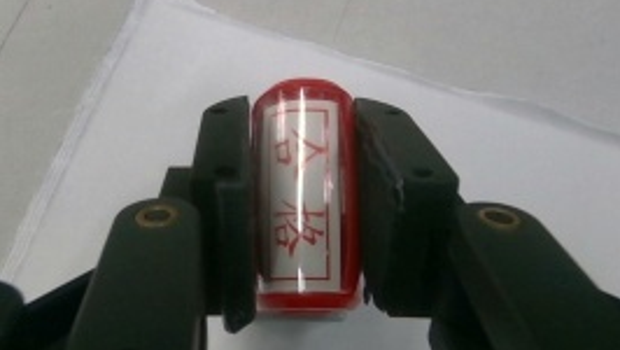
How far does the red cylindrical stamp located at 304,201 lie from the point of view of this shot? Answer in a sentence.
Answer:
Relative to the camera, the red cylindrical stamp located at 304,201 sits at a depth of 10.1 cm.
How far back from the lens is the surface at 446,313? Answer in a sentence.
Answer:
Relative to the camera, the surface at 446,313 sits at a depth of 8.5 cm.
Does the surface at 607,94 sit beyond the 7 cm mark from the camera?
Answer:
yep
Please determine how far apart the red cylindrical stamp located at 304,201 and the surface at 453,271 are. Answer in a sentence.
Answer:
The estimated distance from the surface at 453,271 to the red cylindrical stamp located at 304,201 is 3.2 cm.
